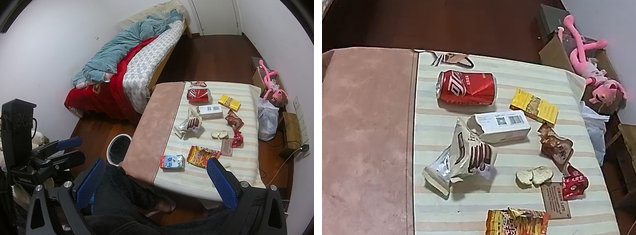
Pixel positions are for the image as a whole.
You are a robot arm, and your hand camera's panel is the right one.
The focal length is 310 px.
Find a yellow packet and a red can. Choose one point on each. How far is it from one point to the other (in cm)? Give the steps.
Yellow packet: at (534, 105), depth ~ 64.4 cm
Red can: at (466, 88), depth ~ 55.4 cm
Gap across the image ~ 13.0 cm
Depth gap = 64.4 - 55.4 = 9.0 cm
Distance = sqrt(gap across the image**2 + depth gap**2) = sqrt(13.0**2 + 9.0**2) = 15.8 cm
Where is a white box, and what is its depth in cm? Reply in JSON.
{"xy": [501, 127], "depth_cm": 56.0}
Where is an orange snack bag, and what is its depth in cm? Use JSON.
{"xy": [517, 233], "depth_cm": 47.7}
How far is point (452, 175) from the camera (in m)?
0.468
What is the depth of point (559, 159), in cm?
59.2
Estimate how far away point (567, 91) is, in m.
0.728
